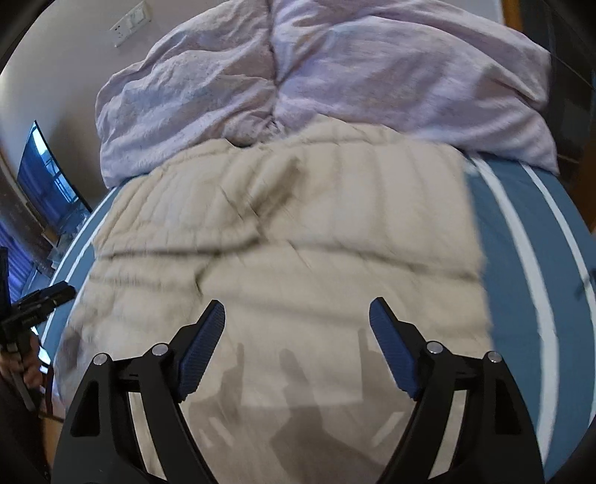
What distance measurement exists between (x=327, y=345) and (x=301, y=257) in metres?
0.080

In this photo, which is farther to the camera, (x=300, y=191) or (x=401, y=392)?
(x=300, y=191)

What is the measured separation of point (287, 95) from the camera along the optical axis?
1.106 ft

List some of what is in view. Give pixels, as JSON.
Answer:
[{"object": "blue sheet", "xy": [522, 238]}]

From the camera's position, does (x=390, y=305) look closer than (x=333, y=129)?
Yes

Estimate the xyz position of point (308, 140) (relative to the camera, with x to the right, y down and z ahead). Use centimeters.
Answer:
(1.6, -14.4, 30.6)

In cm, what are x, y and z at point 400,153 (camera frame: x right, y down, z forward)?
(12.2, -10.5, 23.8)

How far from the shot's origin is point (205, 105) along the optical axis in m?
0.352

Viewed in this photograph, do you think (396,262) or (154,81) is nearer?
(396,262)

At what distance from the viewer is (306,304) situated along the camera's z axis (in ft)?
0.545

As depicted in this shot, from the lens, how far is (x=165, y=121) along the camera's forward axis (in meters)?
0.377

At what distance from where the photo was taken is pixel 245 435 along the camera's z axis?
0.113 metres

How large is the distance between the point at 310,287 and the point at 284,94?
33.6 cm

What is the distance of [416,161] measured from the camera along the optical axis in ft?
0.718

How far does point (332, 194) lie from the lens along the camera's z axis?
0.225 meters

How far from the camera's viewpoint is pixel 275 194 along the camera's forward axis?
9.20 inches

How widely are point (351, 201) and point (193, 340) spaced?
0.587 ft

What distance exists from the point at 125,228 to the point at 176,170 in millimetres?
128
